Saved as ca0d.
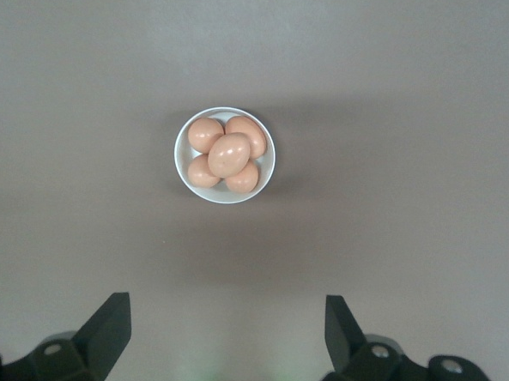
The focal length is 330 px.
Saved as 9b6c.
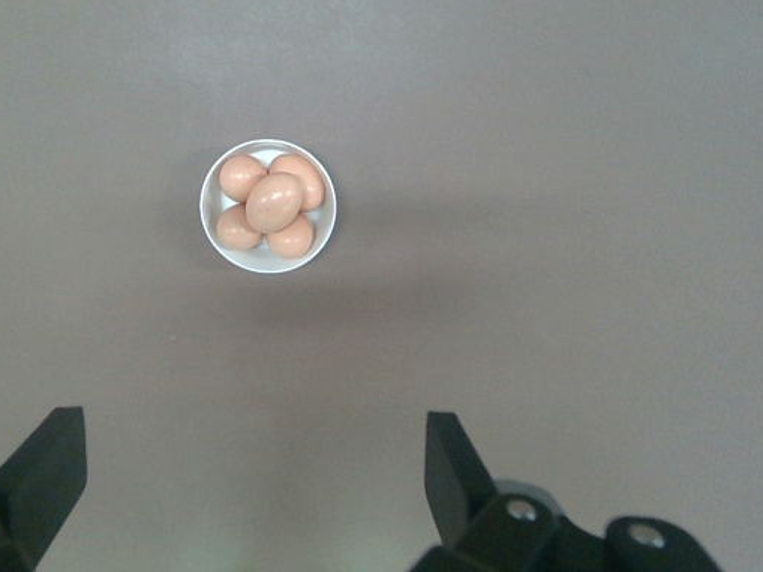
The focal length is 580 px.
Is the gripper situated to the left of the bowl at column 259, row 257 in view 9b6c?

No.

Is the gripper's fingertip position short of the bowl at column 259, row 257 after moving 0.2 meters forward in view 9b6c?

Yes.

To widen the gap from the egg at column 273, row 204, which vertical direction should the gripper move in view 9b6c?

Down.

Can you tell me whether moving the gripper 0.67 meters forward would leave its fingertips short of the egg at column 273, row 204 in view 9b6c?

No.

